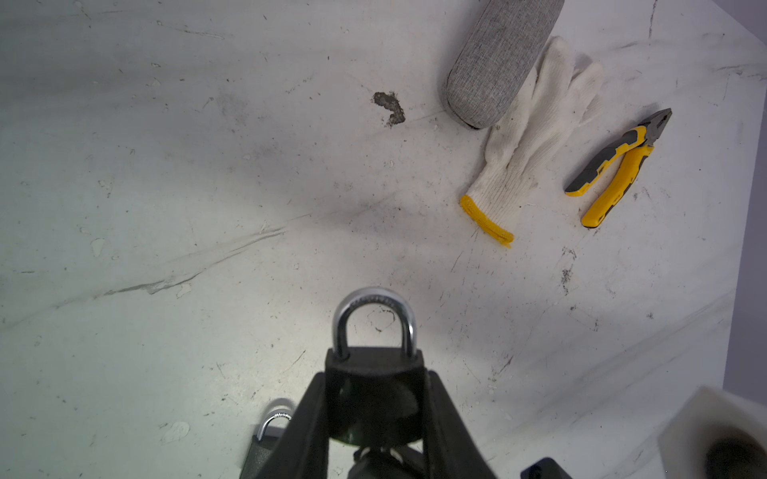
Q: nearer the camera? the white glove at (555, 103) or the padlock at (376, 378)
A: the padlock
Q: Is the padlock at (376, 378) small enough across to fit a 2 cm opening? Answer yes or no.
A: no
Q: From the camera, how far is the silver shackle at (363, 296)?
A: 8.3 cm
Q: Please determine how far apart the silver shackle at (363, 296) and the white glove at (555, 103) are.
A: 28.0 cm
